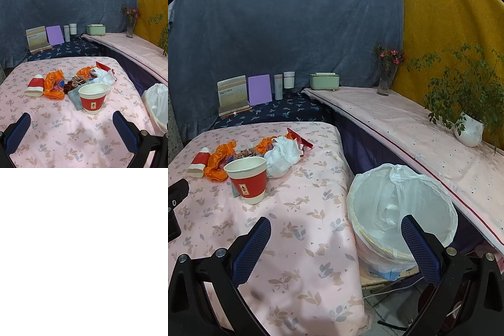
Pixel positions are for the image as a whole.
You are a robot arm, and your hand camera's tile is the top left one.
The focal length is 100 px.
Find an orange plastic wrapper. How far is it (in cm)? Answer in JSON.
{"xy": [54, 85], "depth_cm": 40.6}
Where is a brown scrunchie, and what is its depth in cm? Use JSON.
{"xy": [73, 84], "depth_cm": 36.5}
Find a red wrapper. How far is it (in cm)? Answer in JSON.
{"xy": [102, 66], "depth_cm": 44.5}
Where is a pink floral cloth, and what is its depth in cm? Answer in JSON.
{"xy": [62, 140], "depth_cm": 23.7}
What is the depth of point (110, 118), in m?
0.275
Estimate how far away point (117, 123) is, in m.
0.094
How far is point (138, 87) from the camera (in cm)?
72.5
